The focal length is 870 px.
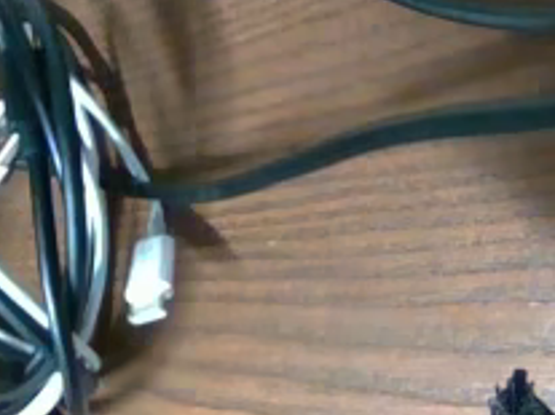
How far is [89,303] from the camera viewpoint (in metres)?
0.208

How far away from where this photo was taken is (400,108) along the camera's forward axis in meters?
0.174

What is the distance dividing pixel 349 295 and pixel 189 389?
51mm

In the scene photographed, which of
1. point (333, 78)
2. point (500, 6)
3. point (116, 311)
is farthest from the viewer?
point (116, 311)

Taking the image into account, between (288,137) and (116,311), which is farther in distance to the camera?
(116,311)

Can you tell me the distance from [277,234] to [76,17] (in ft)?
0.311

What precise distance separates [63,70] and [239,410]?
8.8 cm

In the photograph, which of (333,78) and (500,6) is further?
(333,78)

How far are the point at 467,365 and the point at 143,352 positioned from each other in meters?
0.088

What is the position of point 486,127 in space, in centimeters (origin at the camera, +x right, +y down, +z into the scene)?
(3.8, -1.5, 16.3)

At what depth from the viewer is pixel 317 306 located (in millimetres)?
185

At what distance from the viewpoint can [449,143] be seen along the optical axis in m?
0.168

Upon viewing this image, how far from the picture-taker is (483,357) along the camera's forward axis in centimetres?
16.2

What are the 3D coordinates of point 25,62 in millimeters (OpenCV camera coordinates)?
(-59, -34, 196)

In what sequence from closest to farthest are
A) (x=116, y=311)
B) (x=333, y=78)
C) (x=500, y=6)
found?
1. (x=500, y=6)
2. (x=333, y=78)
3. (x=116, y=311)

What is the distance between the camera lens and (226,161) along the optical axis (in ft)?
0.664

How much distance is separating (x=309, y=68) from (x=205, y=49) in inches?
1.27

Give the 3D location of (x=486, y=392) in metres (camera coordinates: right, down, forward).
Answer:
(0.037, 0.033, 0.161)

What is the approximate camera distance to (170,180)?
0.214m

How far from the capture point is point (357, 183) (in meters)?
0.180

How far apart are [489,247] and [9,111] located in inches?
4.43

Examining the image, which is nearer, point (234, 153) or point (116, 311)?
point (234, 153)

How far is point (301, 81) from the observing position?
19.0 cm
